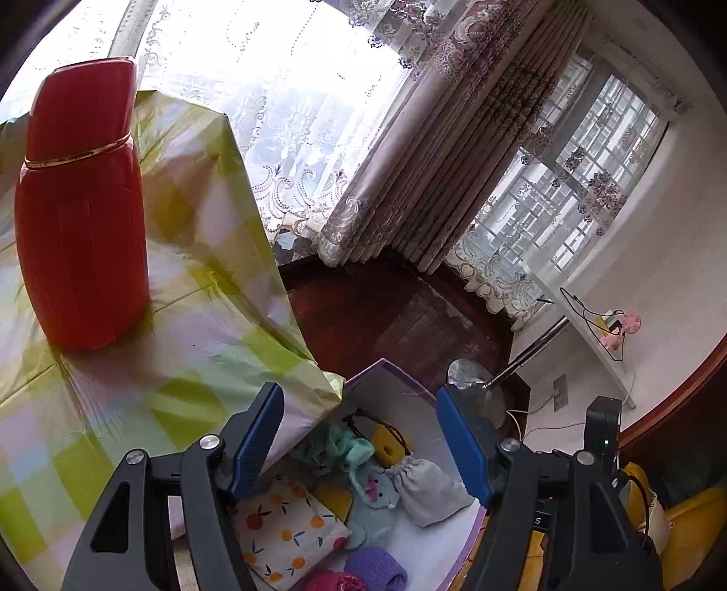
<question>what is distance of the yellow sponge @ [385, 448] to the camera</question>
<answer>It's roughly 37.9cm from the lens.</answer>
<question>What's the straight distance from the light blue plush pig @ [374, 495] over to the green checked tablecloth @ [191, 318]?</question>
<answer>Around 30.9cm, point to point.</answer>
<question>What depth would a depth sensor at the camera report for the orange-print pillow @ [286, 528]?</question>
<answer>22.4cm or so.</answer>
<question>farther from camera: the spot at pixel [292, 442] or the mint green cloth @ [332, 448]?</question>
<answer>Looks like the mint green cloth @ [332, 448].</answer>
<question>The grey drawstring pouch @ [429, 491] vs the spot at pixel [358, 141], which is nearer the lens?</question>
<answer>Looks like the grey drawstring pouch @ [429, 491].</answer>
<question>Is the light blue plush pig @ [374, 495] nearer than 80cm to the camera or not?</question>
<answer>yes</answer>
